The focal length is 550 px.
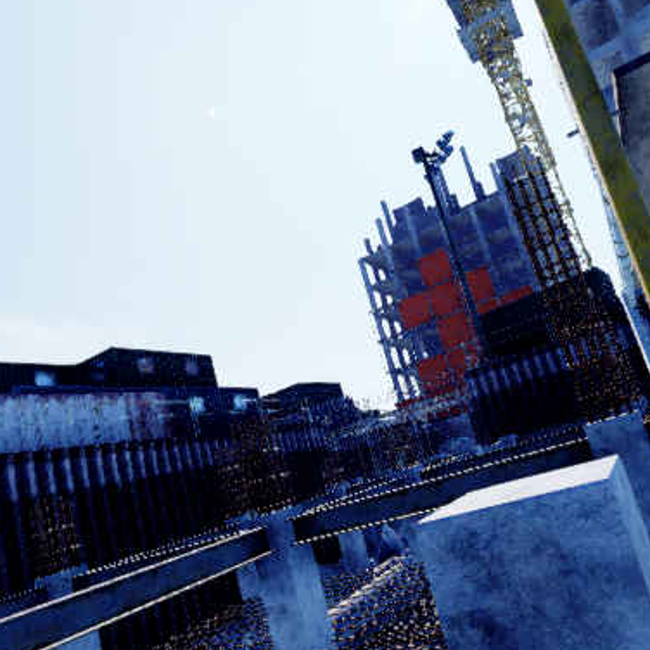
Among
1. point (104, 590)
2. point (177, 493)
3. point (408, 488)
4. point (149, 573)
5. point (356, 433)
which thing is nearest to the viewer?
point (104, 590)

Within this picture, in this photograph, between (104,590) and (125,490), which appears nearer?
(104,590)

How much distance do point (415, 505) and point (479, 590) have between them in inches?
231

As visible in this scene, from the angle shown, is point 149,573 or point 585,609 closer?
point 585,609

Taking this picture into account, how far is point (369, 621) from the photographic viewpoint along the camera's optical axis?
13.1 m

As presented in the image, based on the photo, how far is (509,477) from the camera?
6513mm

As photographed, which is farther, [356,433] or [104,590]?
[356,433]

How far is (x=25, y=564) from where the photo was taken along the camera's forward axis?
47.6 feet

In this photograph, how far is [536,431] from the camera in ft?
66.2

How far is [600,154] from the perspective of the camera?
5.50 ft

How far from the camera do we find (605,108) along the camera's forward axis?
170cm

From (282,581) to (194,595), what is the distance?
473 inches

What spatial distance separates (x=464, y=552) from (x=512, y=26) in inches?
2519

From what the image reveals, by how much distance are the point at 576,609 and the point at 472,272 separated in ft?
212

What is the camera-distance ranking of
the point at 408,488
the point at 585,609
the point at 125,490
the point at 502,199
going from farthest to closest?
the point at 502,199
the point at 125,490
the point at 408,488
the point at 585,609

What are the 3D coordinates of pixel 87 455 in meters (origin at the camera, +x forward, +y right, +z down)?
(17.18, -6.86, 3.93)

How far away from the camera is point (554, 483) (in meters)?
1.65

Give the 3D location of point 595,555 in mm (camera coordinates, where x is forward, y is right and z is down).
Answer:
(1392, 740, 632)

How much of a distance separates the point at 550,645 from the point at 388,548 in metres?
25.4

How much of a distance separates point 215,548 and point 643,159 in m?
6.65

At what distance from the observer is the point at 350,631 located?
11.5 m

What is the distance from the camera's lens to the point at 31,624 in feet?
17.0

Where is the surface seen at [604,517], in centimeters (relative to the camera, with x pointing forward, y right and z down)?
(139, 76, 53)
